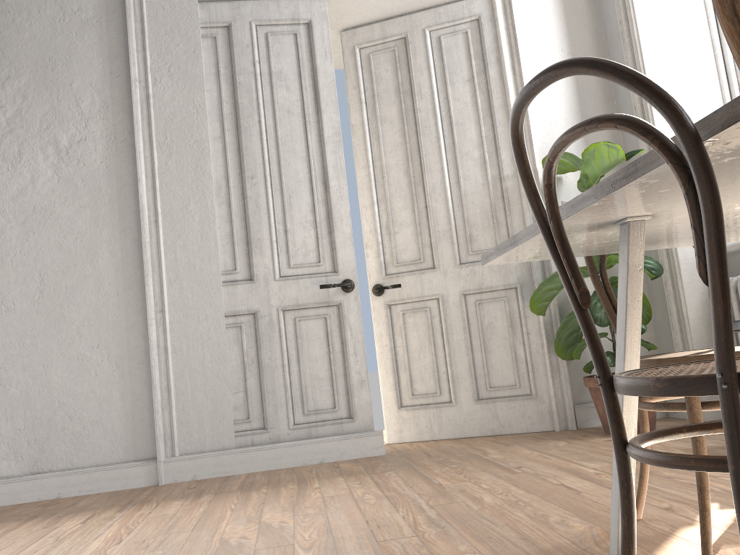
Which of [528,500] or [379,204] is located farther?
[379,204]

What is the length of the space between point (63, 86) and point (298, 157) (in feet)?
4.61

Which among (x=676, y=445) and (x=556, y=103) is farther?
(x=556, y=103)

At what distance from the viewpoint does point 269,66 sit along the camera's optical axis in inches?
155

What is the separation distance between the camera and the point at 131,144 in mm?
3722

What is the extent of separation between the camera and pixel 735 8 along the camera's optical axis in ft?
2.03

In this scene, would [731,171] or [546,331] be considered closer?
[731,171]

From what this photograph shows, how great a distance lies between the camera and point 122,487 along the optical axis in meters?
3.43

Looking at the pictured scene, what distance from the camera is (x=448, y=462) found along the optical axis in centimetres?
311

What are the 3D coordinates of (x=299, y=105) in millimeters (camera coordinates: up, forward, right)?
(1089, 3923, -431)

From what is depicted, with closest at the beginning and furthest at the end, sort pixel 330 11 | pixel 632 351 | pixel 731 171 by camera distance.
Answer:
pixel 731 171 → pixel 632 351 → pixel 330 11

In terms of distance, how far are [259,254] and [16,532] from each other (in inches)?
71.8

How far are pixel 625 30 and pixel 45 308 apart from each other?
12.4 ft

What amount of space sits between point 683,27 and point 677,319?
1766mm

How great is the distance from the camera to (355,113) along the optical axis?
434 centimetres

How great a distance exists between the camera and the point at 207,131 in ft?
12.4

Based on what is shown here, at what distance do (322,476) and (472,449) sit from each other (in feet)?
2.77

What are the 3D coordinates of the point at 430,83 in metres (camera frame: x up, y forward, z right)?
(1.31, 4.21, 0.40)

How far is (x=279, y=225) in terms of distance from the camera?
3804 millimetres

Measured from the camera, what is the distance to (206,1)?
3.92 metres

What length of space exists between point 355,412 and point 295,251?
1.01 m

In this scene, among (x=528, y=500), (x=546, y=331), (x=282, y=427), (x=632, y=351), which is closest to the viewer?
(x=632, y=351)

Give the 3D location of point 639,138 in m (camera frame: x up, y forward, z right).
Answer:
(0.20, 0.86, 0.36)
